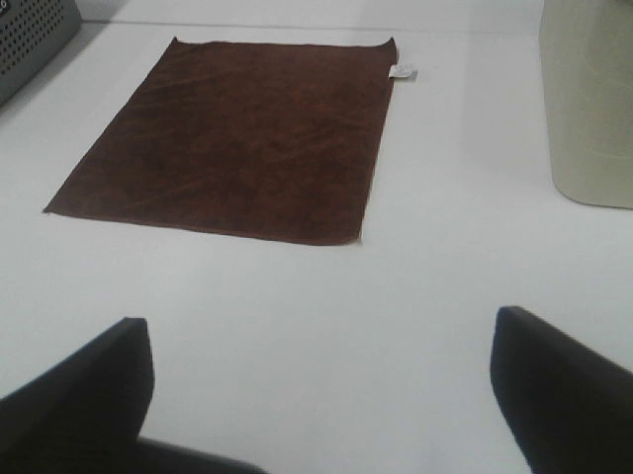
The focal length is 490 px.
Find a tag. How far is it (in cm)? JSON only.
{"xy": [401, 71], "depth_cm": 59.9}
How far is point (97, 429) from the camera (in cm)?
9.3
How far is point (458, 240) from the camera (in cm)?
44.5
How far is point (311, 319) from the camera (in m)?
0.407
